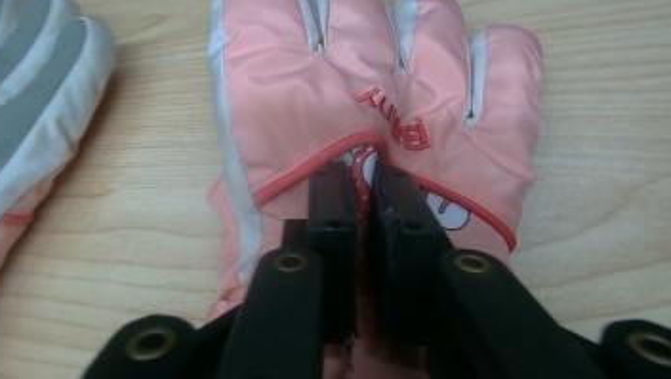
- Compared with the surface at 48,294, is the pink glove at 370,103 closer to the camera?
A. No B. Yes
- B. Yes
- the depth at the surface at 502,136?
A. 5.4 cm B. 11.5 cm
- B. 11.5 cm
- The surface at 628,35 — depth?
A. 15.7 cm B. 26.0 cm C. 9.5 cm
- A. 15.7 cm
